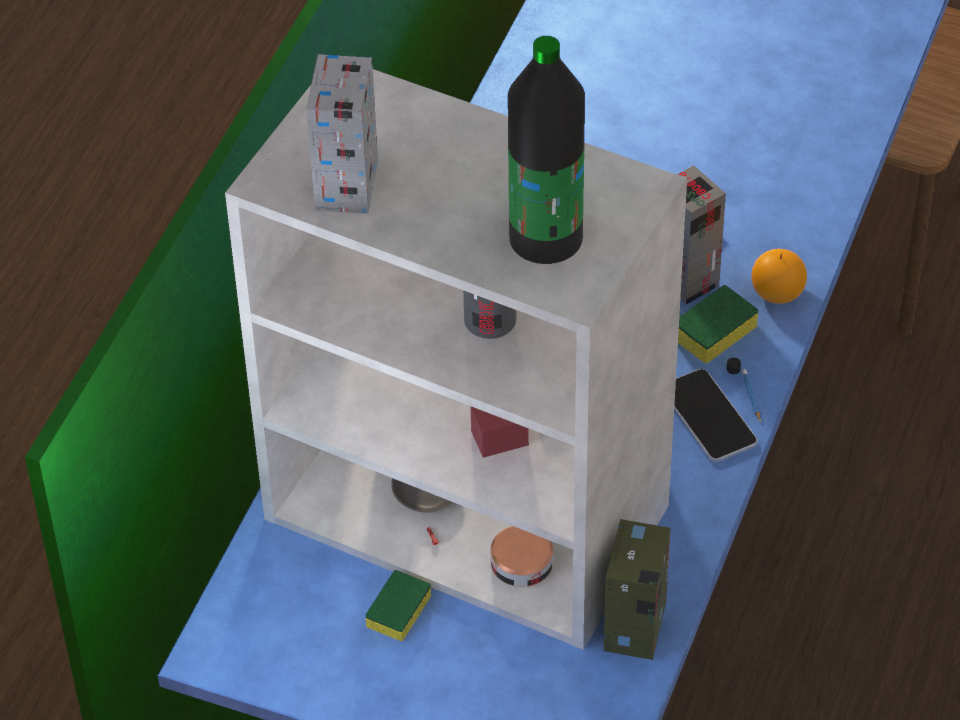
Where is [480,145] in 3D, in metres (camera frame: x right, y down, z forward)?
(0.001, -0.264, 3.463)

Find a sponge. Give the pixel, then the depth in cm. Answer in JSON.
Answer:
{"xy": [716, 323], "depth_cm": 407.9}

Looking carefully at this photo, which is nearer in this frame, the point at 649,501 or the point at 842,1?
the point at 649,501

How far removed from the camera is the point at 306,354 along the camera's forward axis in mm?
3790

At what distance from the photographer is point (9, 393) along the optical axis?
525.9 centimetres

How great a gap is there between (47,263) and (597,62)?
144.8cm

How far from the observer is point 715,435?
3.980m

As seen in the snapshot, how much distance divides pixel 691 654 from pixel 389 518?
44.09 inches

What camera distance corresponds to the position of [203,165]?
5.645 metres

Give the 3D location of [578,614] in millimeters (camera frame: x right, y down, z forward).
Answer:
(130, 335, 3698)

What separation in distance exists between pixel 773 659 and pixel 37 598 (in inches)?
50.85

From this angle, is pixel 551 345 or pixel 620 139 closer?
pixel 551 345

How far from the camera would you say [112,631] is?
3.846 metres

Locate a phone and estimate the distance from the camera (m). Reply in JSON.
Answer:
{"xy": [711, 417], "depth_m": 4.002}

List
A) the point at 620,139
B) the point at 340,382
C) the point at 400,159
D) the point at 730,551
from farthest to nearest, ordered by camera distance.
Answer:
the point at 730,551 > the point at 620,139 > the point at 340,382 > the point at 400,159

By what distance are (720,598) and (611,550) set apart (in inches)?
49.30

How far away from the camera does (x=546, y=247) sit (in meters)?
3.309

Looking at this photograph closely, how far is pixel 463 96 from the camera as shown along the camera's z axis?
4.798 m

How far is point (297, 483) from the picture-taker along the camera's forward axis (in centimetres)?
392.4
